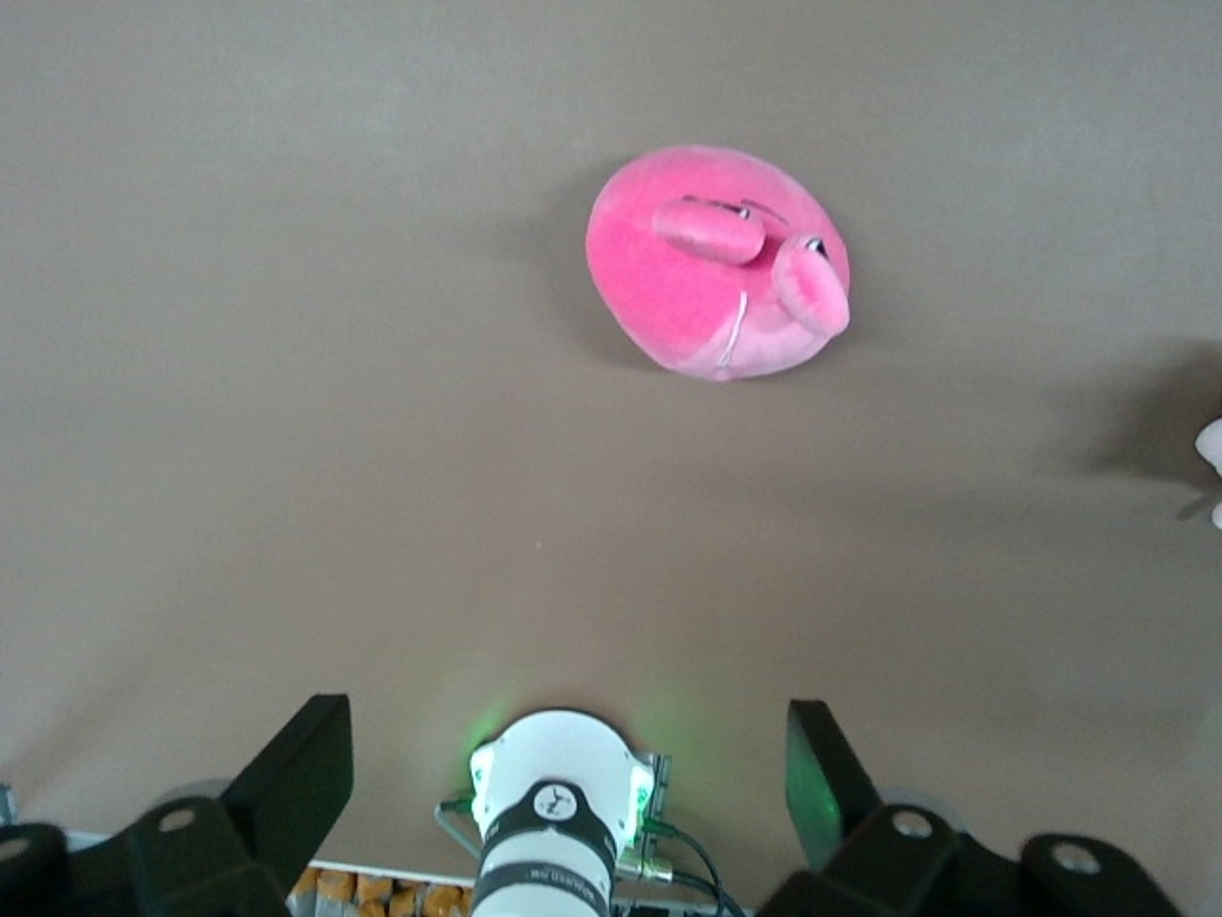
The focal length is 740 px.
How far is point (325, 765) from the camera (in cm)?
13.7
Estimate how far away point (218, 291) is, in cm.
61.1
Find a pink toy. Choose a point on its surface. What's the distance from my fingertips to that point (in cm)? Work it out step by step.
Where the fingertips would meet: pixel (570, 746), depth ≈ 16.4 cm
Pink toy: pixel (718, 262), depth ≈ 43.9 cm
Forward = object depth − fingertip depth = 43.9 − 16.4 = 27.5 cm
Right of the fingertips ≈ 7.1 cm
Down from the fingertips ≈ -18.3 cm
Total distance = √(forward² + right² + down²) = √(27.5² + 7.1² + (-18.3)²) = 33.8 cm
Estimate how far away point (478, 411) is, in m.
0.632
